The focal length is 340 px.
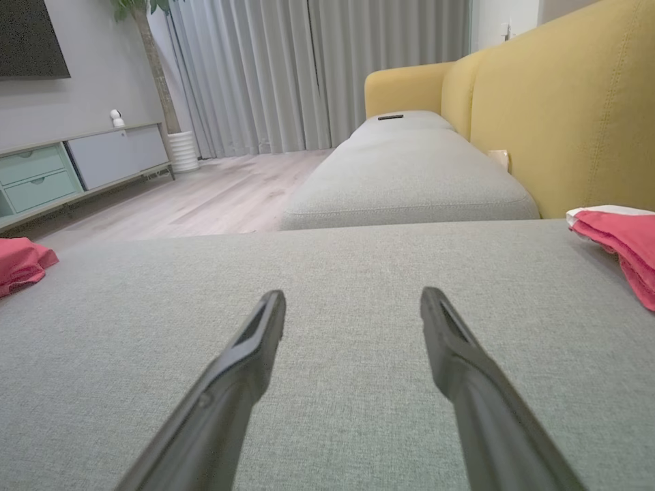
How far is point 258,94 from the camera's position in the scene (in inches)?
153.34

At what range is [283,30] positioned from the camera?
11.768ft

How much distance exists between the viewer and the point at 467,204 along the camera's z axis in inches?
26.10

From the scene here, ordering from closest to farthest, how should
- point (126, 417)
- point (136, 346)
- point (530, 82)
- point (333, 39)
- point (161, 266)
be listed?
point (126, 417) → point (136, 346) → point (161, 266) → point (530, 82) → point (333, 39)

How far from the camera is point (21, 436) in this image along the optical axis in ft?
0.75

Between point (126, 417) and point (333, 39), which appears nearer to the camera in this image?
point (126, 417)

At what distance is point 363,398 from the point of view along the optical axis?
0.21 m

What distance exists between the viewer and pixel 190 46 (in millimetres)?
3816

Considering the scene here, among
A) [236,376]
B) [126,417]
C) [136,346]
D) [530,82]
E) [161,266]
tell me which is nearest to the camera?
[236,376]

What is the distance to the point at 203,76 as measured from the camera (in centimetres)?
392.3

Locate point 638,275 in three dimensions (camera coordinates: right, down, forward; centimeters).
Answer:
(25.8, 2.4, 25.6)

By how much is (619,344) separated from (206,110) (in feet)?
14.72

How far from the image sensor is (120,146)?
2630 mm

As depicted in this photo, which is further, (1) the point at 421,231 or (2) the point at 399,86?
(2) the point at 399,86

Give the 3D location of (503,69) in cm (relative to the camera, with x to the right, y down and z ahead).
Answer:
(54.2, -54.3, 103.2)

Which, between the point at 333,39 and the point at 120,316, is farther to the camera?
the point at 333,39

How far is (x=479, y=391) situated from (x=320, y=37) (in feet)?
13.44

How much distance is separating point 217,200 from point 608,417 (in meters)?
2.38

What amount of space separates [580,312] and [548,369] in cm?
7.5

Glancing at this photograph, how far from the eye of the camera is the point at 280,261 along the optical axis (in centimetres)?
39.6

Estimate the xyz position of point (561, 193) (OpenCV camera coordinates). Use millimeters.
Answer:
(448, -101, 622)

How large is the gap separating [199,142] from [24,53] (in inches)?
81.60

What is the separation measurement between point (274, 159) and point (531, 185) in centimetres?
319.7
